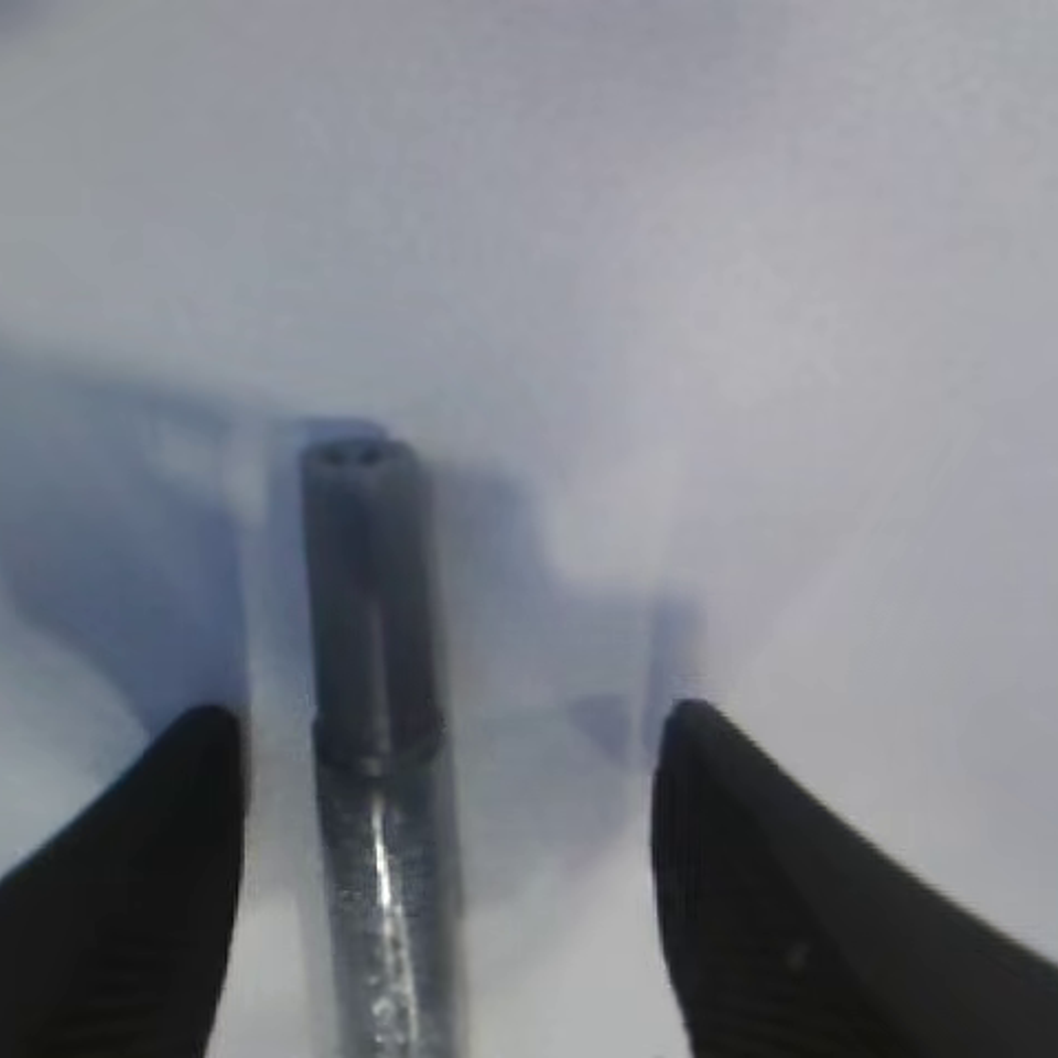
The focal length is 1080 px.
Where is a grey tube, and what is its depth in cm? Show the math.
Pixel: (378, 732)
Edges: (316, 756), (443, 745)
Size in the image = sqrt((443 - 316)^2 + (756 - 745)^2) = 127 px
Physical size ≈ 1.3 cm
Depth = focal length * physical size / size in the image = 1080 * 1.3 / 127 = 11.1 cm
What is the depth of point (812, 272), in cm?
10.6
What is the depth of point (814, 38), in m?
0.099
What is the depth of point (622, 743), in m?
0.121
